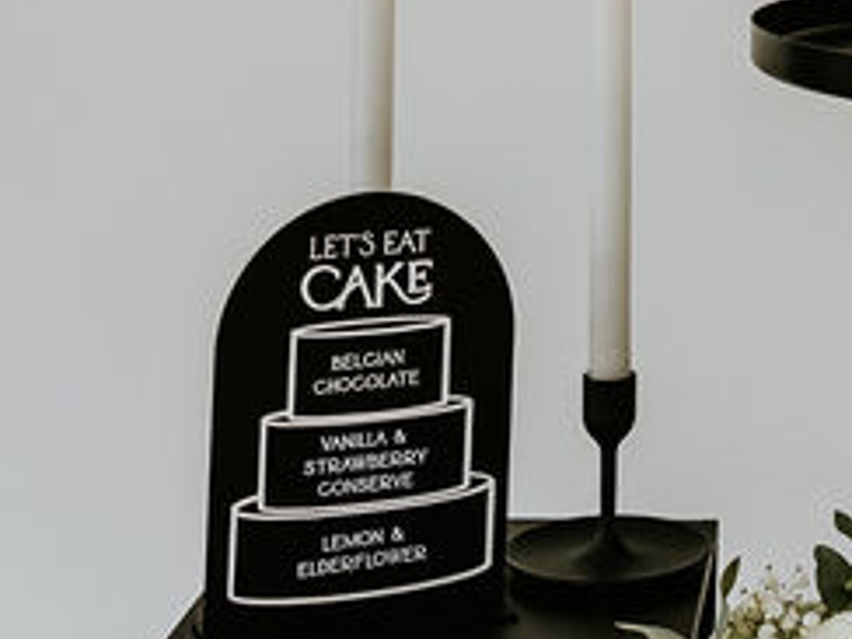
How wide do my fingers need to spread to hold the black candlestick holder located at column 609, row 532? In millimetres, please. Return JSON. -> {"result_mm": 109}
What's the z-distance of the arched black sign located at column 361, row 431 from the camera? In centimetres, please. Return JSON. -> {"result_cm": 182.1}
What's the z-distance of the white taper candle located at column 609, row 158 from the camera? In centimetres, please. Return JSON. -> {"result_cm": 187.9}
